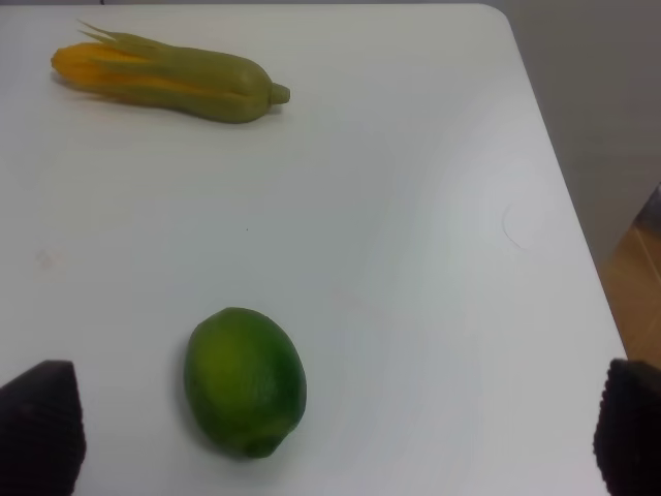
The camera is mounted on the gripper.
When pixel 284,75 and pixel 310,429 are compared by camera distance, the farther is pixel 284,75.
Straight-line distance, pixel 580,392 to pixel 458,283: 9.7 cm.
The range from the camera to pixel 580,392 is 36.0 cm.
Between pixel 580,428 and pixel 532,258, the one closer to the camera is pixel 580,428.
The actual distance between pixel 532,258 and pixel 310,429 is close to 18.8 cm.
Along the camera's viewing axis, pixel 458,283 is 40.8 cm out.
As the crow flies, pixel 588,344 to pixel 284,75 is 32.7 cm.
